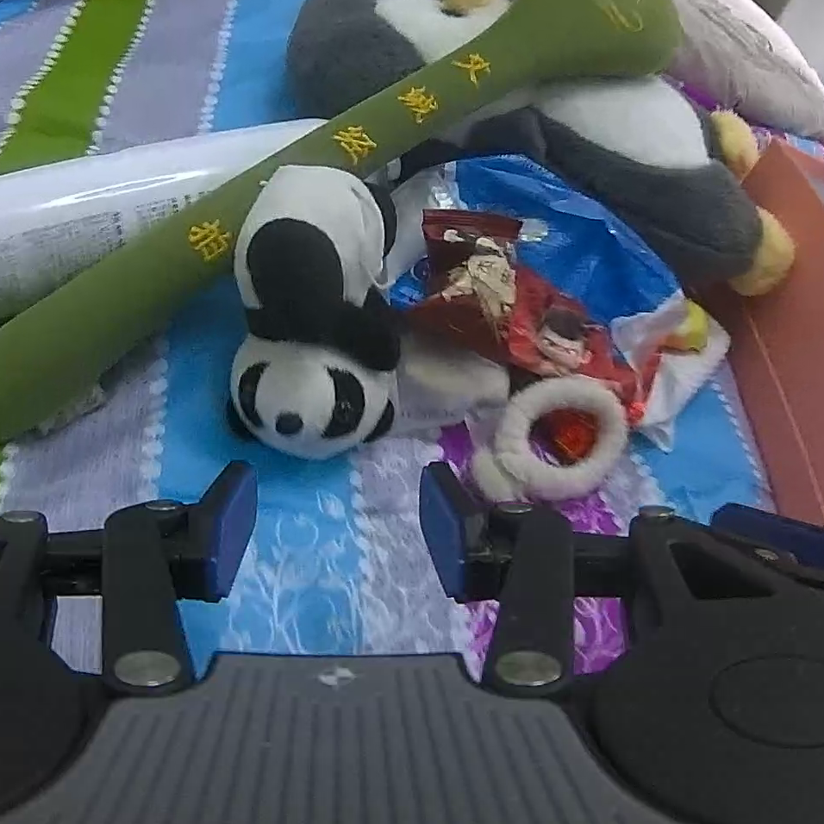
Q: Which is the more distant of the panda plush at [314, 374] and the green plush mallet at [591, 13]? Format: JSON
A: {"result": "green plush mallet"}
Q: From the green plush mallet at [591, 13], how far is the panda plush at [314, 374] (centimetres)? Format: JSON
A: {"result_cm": 25.2}
